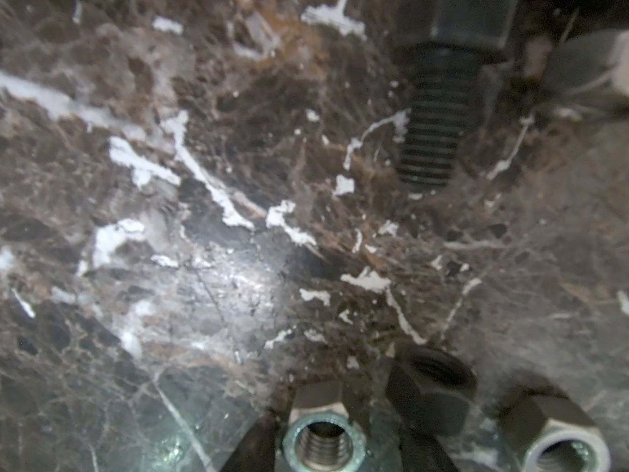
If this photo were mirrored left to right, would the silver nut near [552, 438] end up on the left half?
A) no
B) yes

B)

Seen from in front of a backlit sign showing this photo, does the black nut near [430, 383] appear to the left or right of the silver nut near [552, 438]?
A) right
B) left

B)

